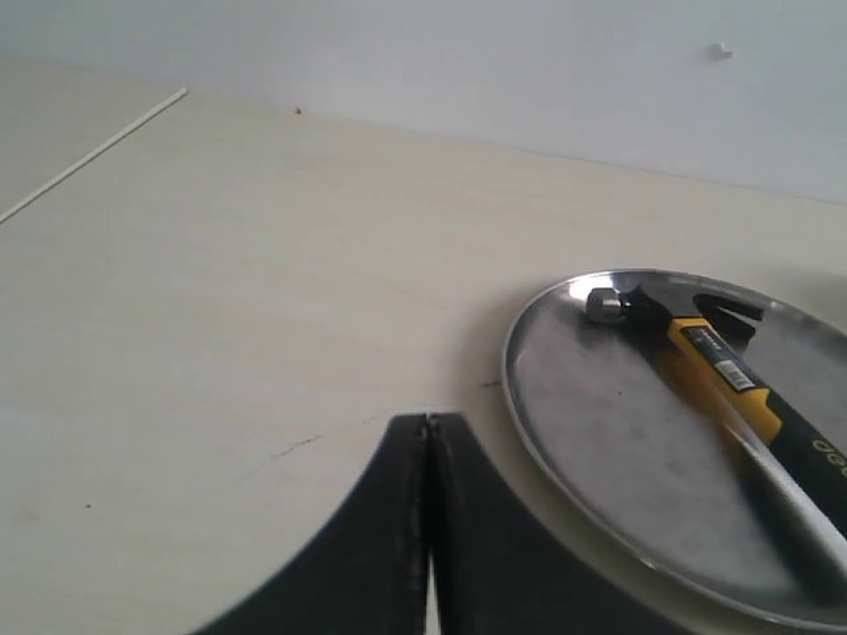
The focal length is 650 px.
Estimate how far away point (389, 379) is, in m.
0.376
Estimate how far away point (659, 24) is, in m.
0.577
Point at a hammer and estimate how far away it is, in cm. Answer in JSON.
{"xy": [654, 310], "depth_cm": 43.2}
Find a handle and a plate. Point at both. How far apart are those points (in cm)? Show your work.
Handle: at (810, 457), depth ≈ 32.3 cm
Plate: at (649, 468), depth ≈ 34.4 cm
Offset across the image ≈ 7.3 cm
Depth offset = 34.4 - 32.3 = 2.1 cm
Total distance = sqrt(offset across the image^2 + depth offset^2) = sqrt(7.3^2 + 2.1^2) = 7.6 cm
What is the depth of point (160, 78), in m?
0.701
